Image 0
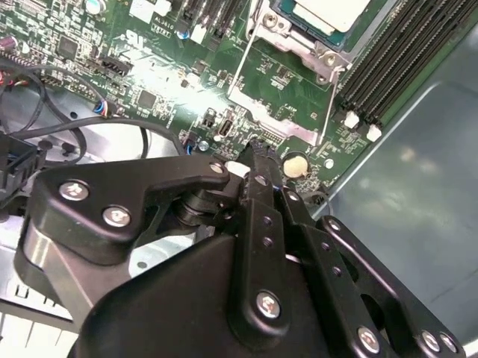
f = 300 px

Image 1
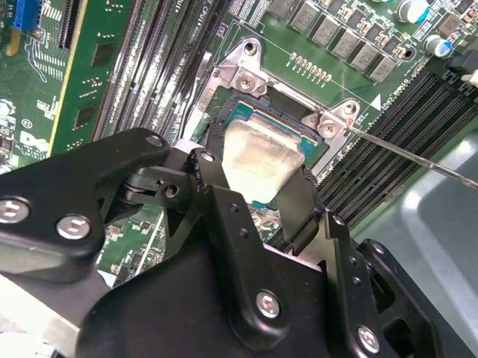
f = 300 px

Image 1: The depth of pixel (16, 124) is 15.2 cm.
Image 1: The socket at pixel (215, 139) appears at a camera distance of 13.1 cm.
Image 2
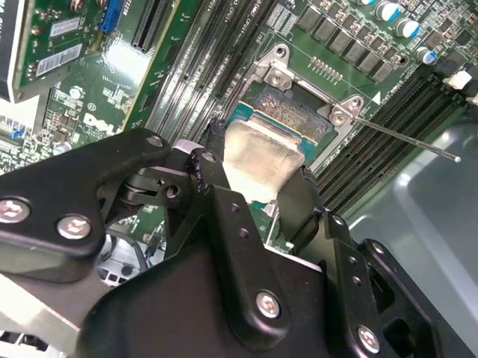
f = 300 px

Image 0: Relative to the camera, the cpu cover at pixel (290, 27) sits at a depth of 18.2 cm.
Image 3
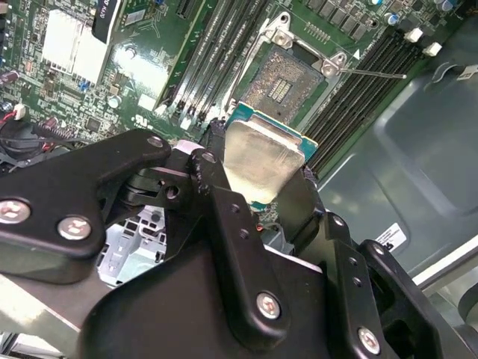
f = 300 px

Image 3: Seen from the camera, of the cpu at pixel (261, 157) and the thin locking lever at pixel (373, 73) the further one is the thin locking lever.
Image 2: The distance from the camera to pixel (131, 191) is 9.7 cm.
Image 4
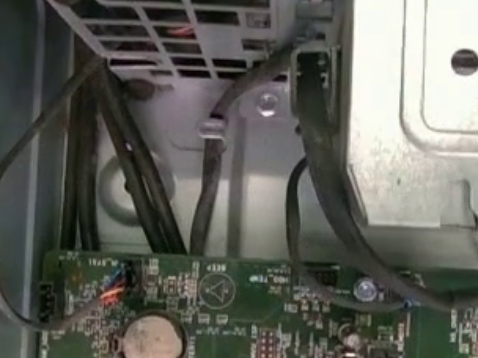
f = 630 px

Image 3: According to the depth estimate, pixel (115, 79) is 25.0 cm from the camera.
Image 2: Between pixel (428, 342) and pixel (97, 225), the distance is 9.1 cm.
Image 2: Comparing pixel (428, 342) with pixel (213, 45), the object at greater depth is pixel (213, 45).
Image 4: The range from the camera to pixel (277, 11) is 16.0 cm.
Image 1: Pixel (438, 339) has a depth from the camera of 8.0 cm.
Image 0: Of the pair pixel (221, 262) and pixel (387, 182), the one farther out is pixel (387, 182).
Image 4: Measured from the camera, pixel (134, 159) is 22.7 cm away.
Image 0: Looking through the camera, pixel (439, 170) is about 16.5 cm away.
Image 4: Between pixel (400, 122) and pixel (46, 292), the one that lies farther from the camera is pixel (46, 292).
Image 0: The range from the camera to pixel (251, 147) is 16.0 cm.
